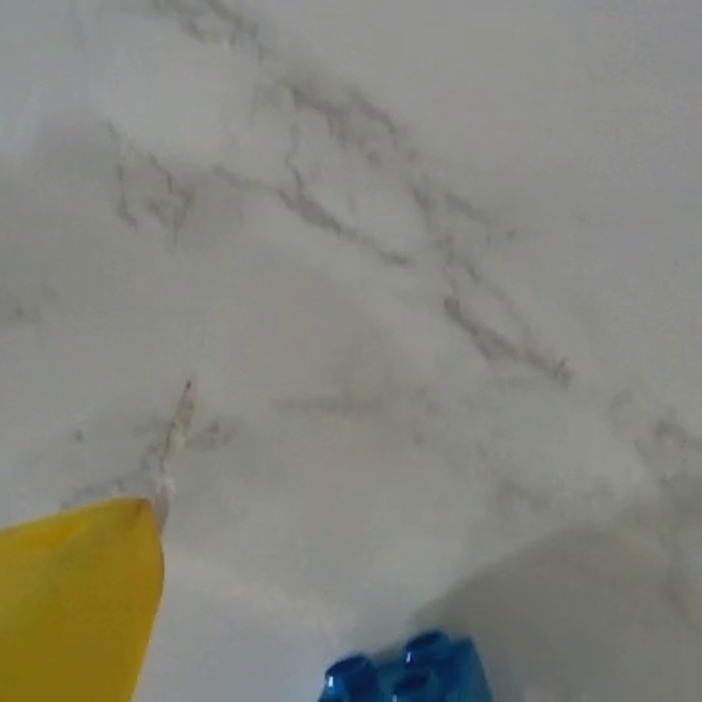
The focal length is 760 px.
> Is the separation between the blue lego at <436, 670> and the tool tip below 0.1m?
yep
